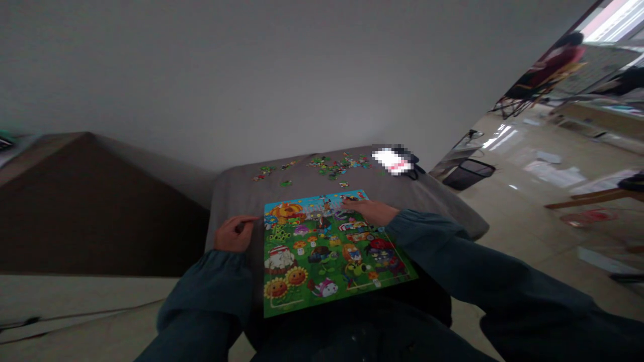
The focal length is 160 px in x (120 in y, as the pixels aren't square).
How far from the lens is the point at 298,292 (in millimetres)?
303

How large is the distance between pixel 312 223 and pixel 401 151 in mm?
460

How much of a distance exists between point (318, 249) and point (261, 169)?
0.40m

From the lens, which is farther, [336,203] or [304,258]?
[336,203]

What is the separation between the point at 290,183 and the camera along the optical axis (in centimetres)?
52.5

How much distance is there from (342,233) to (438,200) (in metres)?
0.33

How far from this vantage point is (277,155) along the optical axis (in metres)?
0.69

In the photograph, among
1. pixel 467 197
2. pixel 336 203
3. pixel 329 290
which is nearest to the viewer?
pixel 329 290

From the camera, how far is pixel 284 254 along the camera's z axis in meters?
0.36

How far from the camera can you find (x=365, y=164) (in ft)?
1.98

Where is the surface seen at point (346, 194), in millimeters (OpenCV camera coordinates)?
(60, 51, 497)

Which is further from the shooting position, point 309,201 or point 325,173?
point 325,173

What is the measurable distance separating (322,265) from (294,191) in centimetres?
27.0

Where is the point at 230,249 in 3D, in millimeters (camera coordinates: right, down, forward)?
(-189, 176, 316)

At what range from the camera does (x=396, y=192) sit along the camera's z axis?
0.51m

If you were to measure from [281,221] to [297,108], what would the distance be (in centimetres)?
68.0

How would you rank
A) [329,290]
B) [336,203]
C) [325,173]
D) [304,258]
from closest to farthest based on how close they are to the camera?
[329,290] < [304,258] < [336,203] < [325,173]

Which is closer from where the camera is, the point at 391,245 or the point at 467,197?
the point at 391,245

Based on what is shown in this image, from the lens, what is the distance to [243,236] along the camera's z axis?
343 millimetres

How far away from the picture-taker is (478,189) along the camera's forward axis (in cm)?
124.8

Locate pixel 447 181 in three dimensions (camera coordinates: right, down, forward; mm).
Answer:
(1087, -2, 1449)

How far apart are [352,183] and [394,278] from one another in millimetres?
327

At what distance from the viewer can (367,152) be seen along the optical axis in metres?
0.64
